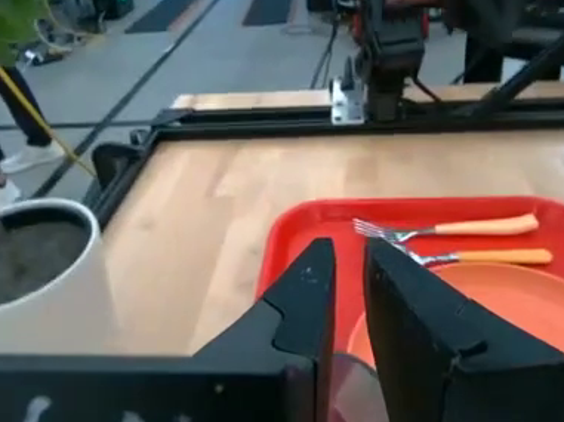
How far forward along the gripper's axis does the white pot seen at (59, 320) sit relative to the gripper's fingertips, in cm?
about 19.5cm
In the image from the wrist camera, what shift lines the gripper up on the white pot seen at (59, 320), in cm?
left 18.8cm; down 15.6cm
